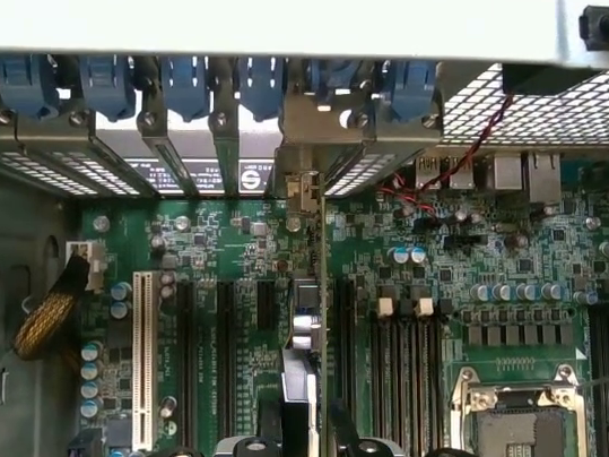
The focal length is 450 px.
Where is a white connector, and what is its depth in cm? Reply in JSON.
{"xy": [145, 343], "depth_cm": 21.9}
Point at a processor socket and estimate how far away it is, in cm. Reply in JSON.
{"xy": [516, 428], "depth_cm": 23.6}
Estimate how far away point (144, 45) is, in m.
0.084
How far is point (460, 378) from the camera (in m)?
0.237
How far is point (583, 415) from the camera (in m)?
0.240
